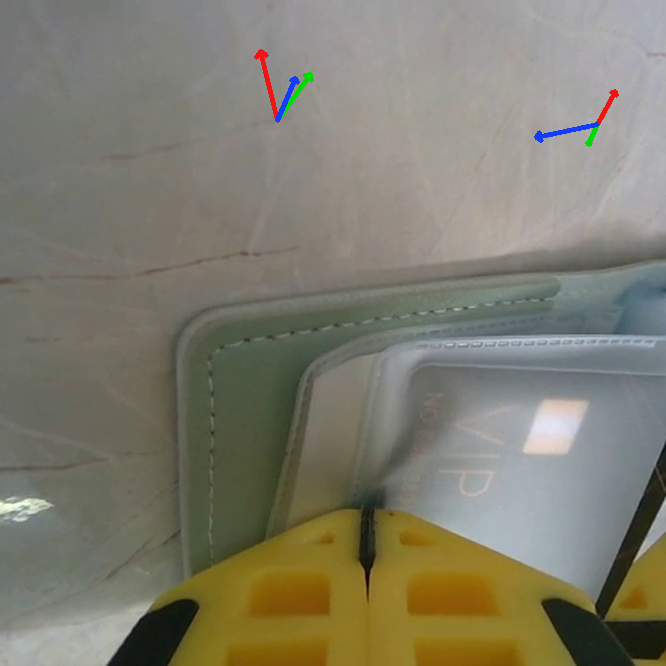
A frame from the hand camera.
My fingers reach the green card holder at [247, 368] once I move 1.5cm to the left, 3.9cm up and 1.0cm back.
